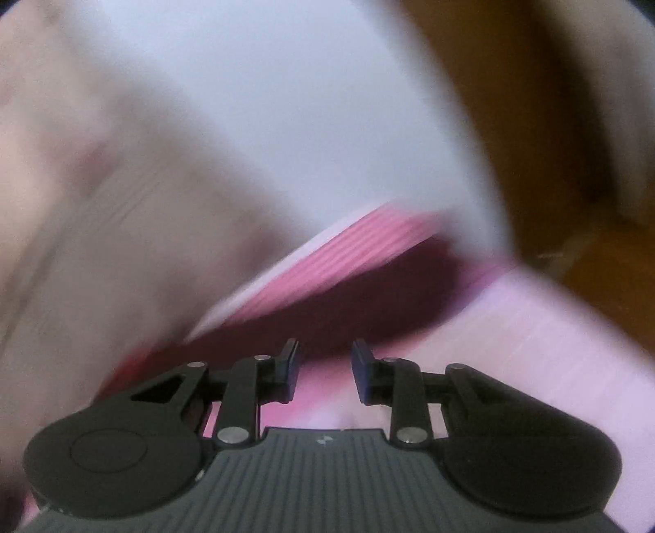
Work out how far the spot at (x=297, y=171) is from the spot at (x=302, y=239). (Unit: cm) 11.8
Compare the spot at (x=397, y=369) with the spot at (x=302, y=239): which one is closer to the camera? spot at (x=397, y=369)
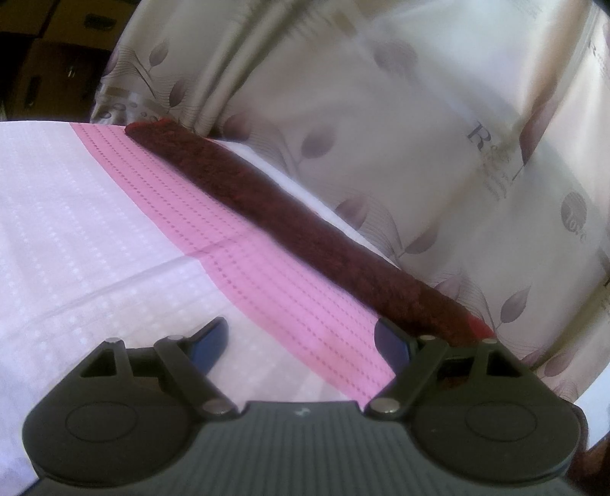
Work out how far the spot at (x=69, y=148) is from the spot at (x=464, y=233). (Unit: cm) 58.1
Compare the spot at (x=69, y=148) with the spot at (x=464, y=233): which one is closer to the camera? spot at (x=69, y=148)
